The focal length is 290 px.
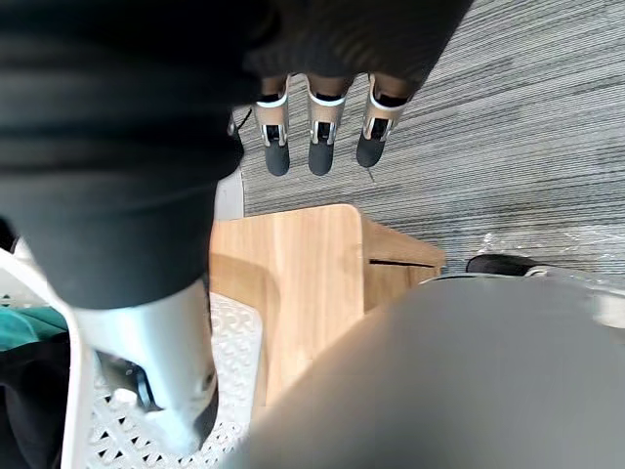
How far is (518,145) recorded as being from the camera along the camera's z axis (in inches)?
21.01

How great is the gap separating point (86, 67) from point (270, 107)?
0.349 ft

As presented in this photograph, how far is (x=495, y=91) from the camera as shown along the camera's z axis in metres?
0.555

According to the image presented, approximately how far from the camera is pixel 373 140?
0.481ft

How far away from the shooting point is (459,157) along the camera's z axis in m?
0.581

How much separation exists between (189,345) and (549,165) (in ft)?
2.134

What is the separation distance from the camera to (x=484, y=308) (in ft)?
0.390

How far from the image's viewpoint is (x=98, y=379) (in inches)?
6.72

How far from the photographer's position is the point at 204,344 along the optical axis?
6.7 centimetres

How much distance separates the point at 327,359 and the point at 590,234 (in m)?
0.588

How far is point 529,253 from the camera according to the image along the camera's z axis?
51.9 centimetres

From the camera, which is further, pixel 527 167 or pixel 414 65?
pixel 527 167

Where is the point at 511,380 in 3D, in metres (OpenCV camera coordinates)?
(0.061, 0.040, 0.088)

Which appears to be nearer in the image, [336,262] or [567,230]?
[336,262]

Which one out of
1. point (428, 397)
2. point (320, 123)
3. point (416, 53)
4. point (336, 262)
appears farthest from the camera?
point (336, 262)

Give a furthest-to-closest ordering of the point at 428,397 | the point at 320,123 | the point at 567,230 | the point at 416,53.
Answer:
the point at 567,230 > the point at 320,123 > the point at 428,397 > the point at 416,53

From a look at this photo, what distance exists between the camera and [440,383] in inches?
3.52

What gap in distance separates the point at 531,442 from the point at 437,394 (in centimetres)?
2.3

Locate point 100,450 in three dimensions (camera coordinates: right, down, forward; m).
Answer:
(-0.120, 0.120, 0.170)

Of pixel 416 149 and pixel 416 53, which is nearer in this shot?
pixel 416 53

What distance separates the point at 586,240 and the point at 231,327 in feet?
1.869

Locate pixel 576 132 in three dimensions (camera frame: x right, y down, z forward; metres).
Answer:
(0.455, -0.189, 0.492)

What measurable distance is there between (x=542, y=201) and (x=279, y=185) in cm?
57.4
